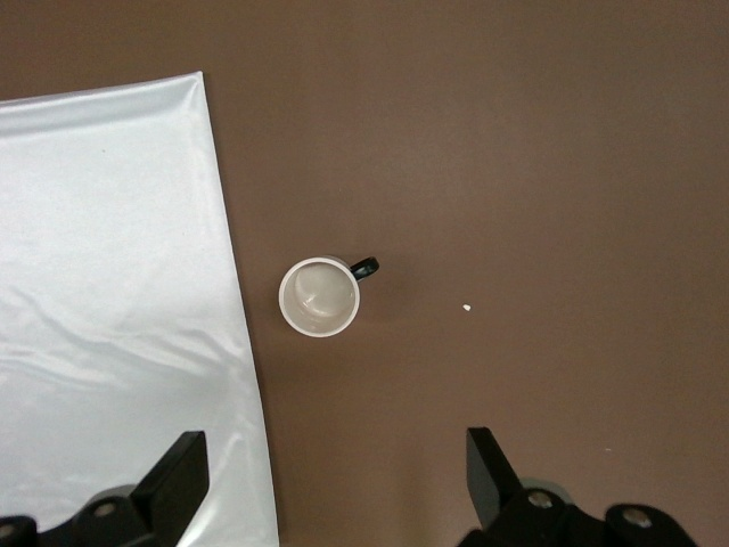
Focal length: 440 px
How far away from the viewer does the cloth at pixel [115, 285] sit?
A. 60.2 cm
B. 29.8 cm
A.
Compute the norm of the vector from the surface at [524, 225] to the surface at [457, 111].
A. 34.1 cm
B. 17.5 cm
B.
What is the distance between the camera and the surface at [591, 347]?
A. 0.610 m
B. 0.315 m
A.
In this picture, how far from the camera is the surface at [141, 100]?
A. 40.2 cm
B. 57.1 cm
B.
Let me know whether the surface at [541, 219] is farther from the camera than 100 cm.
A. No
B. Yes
A.
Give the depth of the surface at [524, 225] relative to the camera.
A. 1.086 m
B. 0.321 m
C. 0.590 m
C.
